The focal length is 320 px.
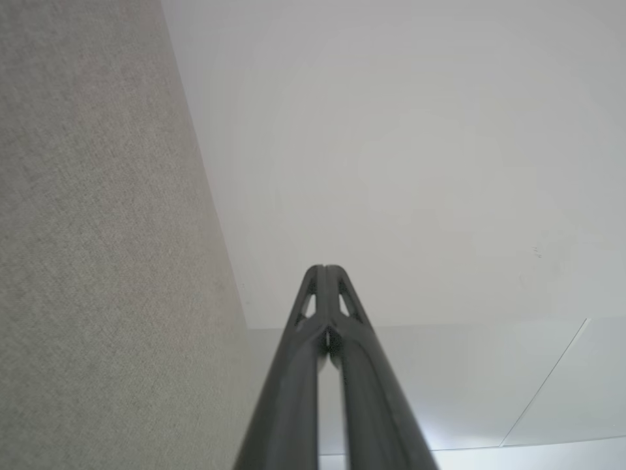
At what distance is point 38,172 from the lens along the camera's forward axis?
0.170 metres

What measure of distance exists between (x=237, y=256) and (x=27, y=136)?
0.591 metres

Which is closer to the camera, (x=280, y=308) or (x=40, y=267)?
(x=40, y=267)

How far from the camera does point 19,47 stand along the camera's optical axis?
0.157 m

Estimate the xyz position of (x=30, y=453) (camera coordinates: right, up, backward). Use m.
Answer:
(-0.146, -0.113, -0.166)

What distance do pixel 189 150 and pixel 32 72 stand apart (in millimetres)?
204

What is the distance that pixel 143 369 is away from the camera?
0.260 m

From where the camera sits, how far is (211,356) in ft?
1.333

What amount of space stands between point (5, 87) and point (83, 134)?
5.1 cm

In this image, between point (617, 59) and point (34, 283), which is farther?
point (617, 59)

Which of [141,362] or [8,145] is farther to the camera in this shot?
[141,362]

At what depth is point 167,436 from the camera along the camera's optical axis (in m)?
0.296

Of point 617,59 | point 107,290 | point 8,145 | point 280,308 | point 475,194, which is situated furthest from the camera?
point 280,308

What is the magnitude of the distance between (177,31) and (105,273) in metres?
0.429

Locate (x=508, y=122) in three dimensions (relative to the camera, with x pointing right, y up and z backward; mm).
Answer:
(308, 178, -485)

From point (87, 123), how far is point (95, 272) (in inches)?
3.74

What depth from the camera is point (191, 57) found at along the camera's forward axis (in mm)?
501

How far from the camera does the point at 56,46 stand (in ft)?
0.590

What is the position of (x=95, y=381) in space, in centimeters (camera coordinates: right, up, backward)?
(-13.8, -9.3, -20.9)

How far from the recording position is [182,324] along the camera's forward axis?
328 millimetres

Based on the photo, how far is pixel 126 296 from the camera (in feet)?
0.787

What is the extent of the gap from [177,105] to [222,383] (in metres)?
0.359

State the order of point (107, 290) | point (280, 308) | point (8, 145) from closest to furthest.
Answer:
point (8, 145), point (107, 290), point (280, 308)
